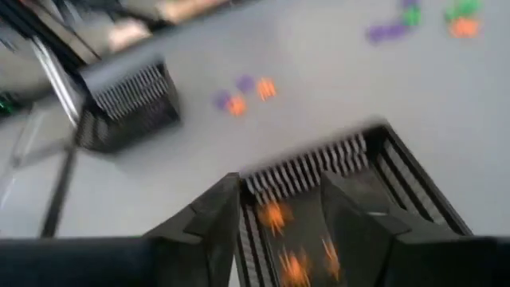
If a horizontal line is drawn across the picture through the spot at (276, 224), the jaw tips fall above it.
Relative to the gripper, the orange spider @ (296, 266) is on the right.
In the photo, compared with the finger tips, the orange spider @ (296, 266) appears lower.
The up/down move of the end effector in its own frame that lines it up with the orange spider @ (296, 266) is 11.3 centimetres down.
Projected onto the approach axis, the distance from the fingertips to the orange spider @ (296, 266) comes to 6.7 centimetres.
